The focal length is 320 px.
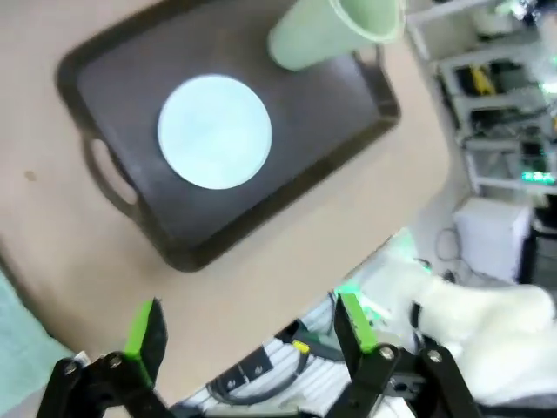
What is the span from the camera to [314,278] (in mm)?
448

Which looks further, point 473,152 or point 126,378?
point 473,152

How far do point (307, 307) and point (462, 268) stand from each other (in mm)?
2158

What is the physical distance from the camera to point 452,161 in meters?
1.876

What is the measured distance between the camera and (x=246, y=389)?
59.9 cm

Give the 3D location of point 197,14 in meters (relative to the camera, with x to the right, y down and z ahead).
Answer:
(-0.091, -0.245, 0.323)

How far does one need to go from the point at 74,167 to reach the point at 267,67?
0.260 metres

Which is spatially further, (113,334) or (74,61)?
(113,334)

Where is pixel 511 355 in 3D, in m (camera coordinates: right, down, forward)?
(0.345, 0.202, 0.329)

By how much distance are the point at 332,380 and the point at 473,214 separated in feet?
5.491

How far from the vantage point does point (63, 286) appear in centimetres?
31.3

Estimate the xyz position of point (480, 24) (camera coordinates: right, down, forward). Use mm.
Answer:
(1770, -1616, 1898)

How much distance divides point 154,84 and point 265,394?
631mm

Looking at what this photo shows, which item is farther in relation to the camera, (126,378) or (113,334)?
(113,334)

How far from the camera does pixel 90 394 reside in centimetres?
8.1

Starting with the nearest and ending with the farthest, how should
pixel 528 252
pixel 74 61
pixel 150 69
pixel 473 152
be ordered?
1. pixel 74 61
2. pixel 150 69
3. pixel 528 252
4. pixel 473 152

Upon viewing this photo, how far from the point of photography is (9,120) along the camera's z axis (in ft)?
0.847

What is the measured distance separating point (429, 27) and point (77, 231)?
2.223 m

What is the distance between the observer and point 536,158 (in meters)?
1.368

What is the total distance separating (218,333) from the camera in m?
0.401

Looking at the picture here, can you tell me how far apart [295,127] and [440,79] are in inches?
74.10

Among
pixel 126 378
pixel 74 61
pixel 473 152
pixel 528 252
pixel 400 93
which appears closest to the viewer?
pixel 126 378

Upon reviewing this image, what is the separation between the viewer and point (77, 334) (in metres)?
0.326
